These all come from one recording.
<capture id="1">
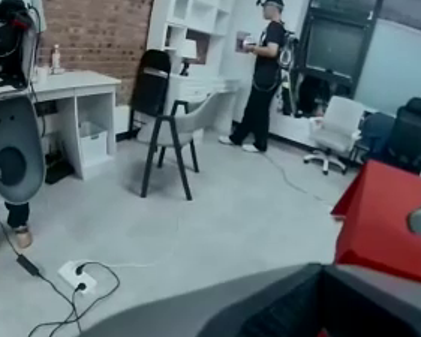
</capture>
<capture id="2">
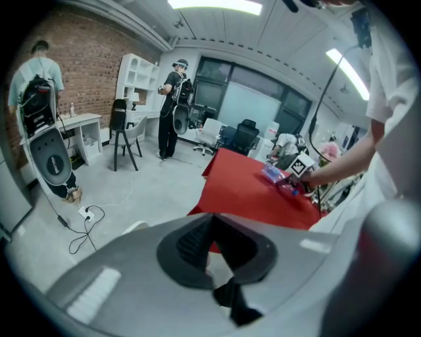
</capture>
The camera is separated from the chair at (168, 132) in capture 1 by 1.67 m.
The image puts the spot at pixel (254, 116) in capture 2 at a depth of 2.64 m.
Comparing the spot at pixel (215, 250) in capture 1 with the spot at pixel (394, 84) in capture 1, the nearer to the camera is the spot at pixel (215, 250) in capture 1.
